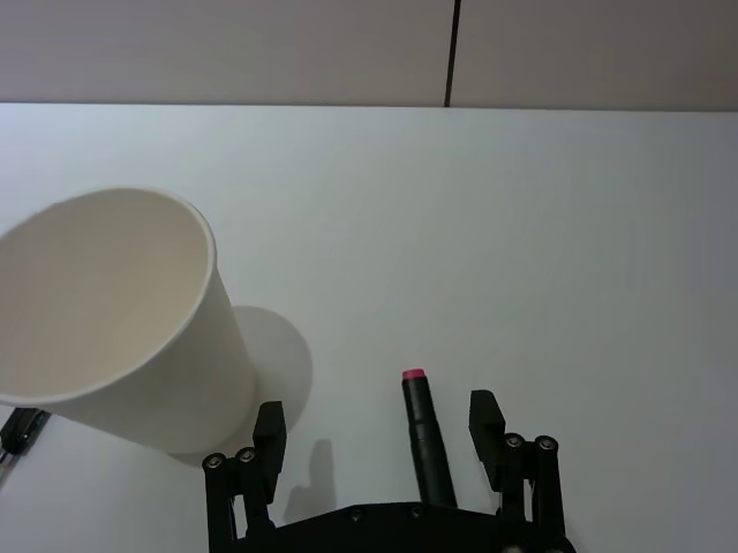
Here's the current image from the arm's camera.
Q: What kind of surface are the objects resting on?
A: A smooth white surface
Q: Along the viewing direction, how far away is the red-tipped pen seen at (423, 432), in centimetres? Leave out the unit.
A: 21.6
Q: How far off is the red-tipped pen seen at (423, 432) from the spot at (122, 173), in centimetres? Leave out the unit.
A: 30.3
Q: I need the actual distance from the spot at (190, 402) to the spot at (593, 197), not the on-screen one. Measure in centimetres. Leave out the unit.
A: 28.8
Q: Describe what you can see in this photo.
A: A plain white cup stands on the left of a white surface, with part of a dark, slim object showing beside it at the edge. A slim black pen-like object with a reddish-pink tip lies between the two black fingers of a gripper. Behind the surface are beige-brown panels with a dark gap between them.
Q: Need depth of the spot at (733, 151) from the camera. Measure in centimetres. Leave out the unit.
A: 33.4
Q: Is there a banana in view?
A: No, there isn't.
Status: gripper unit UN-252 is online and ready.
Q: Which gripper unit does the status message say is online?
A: The status message says unit UN-252 is online.
